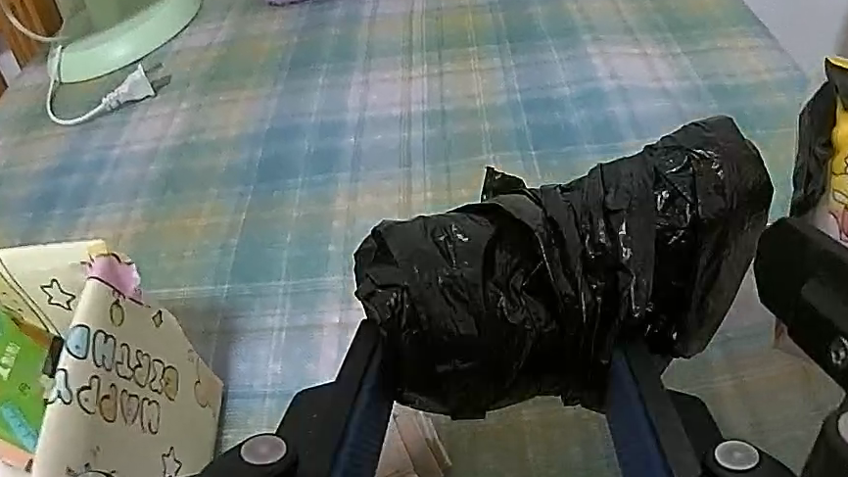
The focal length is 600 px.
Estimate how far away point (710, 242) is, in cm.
11.2
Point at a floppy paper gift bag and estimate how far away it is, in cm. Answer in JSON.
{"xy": [135, 380], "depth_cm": 16.2}
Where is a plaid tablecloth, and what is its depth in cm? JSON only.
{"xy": [390, 106], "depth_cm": 37.8}
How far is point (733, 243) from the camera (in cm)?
11.5
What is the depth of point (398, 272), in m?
0.103
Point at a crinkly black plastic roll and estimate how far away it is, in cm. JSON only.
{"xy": [565, 272], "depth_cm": 10.8}
